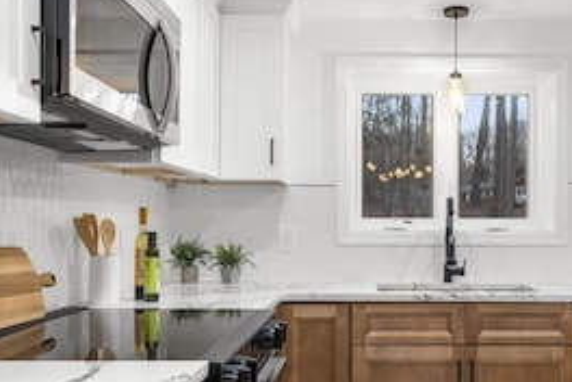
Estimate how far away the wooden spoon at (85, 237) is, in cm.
258.8
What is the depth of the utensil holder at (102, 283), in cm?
259.8
